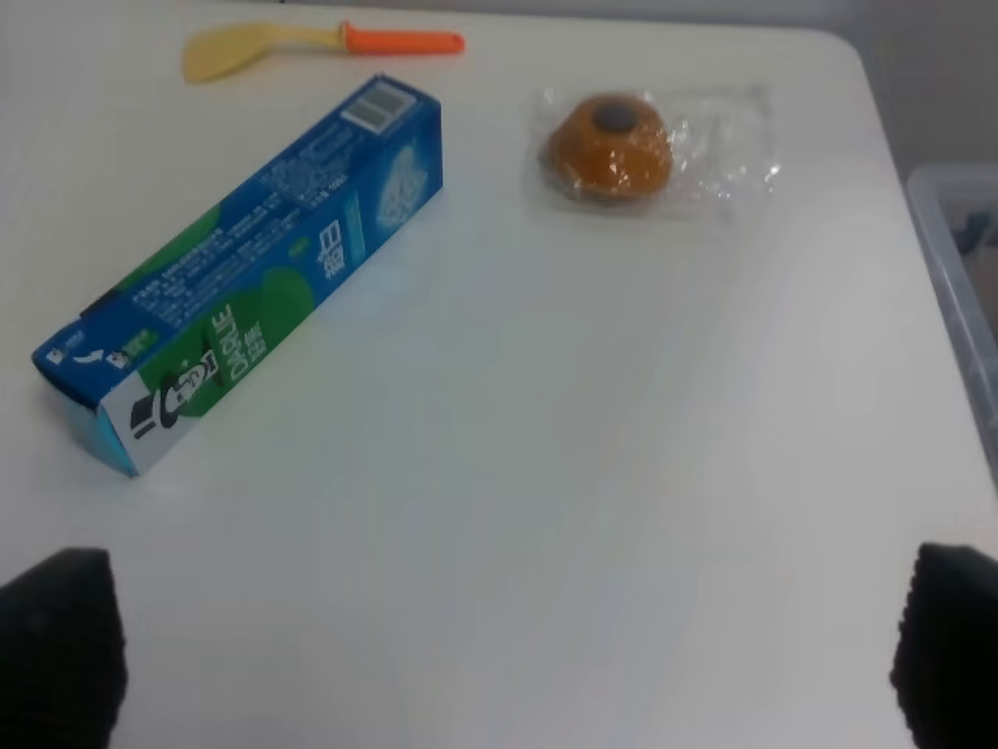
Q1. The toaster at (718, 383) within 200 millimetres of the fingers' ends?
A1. I can't answer that: there isn't a toaster in the photo.

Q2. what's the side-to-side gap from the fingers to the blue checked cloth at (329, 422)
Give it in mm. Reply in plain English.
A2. I don't see any blue checked cloth in this image.

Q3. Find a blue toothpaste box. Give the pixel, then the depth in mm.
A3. (251, 266), 430 millimetres

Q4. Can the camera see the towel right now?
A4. Nope.

